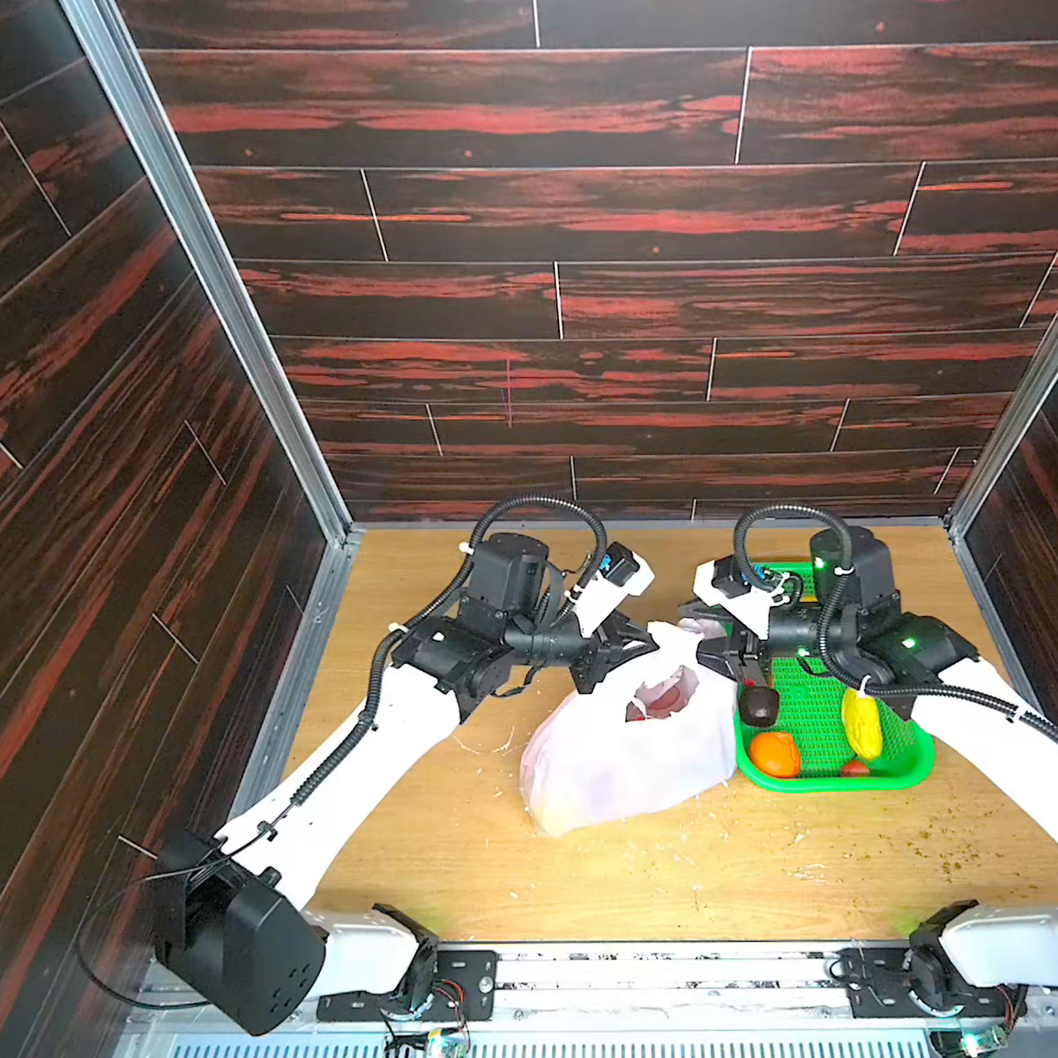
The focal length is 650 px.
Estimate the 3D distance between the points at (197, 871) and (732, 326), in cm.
87.4
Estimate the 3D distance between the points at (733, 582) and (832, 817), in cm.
47.8
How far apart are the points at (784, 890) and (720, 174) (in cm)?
89.3
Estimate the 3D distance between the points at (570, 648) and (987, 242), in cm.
76.7
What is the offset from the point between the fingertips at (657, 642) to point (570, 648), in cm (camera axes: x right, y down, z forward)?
-9.0, 0.0, -7.5
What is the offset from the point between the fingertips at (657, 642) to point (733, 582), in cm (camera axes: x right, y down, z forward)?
6.0, -6.5, -12.9
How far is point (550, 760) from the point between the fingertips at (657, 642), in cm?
18.3
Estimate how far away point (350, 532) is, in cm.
124.4
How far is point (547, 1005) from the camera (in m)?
0.74
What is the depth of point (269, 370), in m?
0.97
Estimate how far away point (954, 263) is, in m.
0.87
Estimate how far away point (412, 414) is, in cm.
105.4
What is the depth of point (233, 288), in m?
0.88
